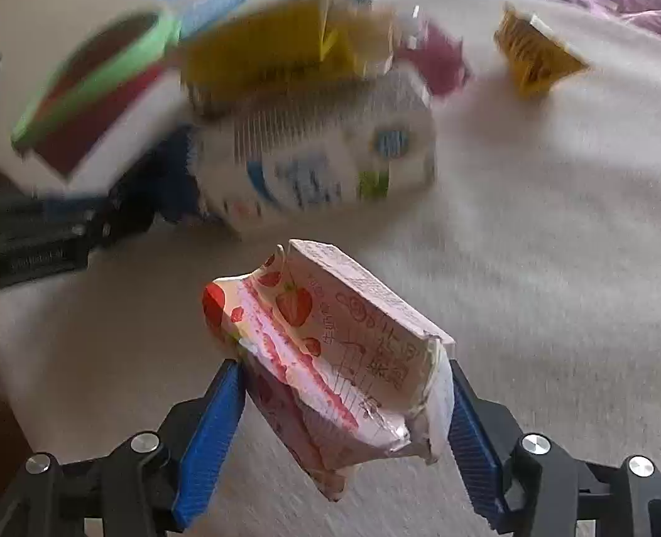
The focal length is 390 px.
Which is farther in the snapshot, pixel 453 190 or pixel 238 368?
pixel 453 190

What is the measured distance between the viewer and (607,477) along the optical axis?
0.06 metres

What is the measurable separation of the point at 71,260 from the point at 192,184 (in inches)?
2.74

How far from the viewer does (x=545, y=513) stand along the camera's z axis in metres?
0.05

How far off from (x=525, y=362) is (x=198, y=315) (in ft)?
0.51

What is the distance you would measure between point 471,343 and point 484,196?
0.246ft

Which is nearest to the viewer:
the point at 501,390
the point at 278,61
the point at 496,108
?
the point at 501,390

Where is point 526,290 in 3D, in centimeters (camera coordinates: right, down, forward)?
(8.4, 0.9, 15.0)

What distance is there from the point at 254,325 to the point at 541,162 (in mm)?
167

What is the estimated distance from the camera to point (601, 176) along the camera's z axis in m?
0.17

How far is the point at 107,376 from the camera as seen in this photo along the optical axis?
187mm

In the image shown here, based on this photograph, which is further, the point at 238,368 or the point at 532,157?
the point at 532,157

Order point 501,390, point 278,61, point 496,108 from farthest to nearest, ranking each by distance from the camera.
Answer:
point 496,108, point 278,61, point 501,390

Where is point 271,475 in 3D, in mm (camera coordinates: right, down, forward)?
(-25, 85, 142)

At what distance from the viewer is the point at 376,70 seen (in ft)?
0.54

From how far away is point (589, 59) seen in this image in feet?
0.68

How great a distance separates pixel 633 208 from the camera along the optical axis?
5.97 inches

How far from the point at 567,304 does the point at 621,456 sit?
0.230 ft

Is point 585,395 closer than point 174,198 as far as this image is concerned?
Yes

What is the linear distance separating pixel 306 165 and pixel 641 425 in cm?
18.8

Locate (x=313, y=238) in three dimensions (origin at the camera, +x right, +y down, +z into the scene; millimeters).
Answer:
(-8, -15, 191)

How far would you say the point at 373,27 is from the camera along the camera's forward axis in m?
0.15

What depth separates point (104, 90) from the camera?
0.29m
